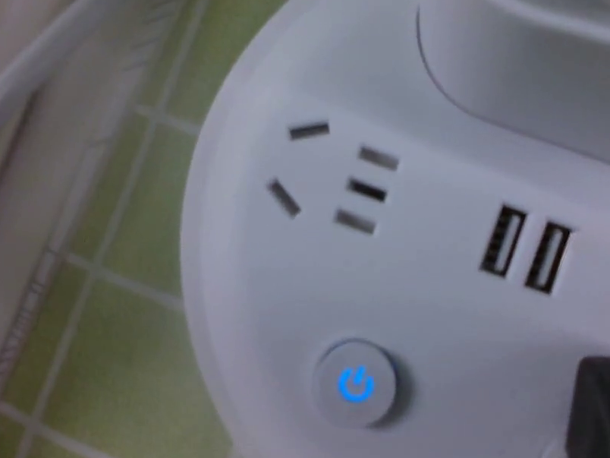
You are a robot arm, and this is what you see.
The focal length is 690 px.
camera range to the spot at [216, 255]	14.5 cm
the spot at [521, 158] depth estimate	13.6 cm
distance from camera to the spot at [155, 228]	17.0 cm
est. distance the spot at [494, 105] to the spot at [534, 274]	3.5 cm
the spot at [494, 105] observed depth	12.5 cm
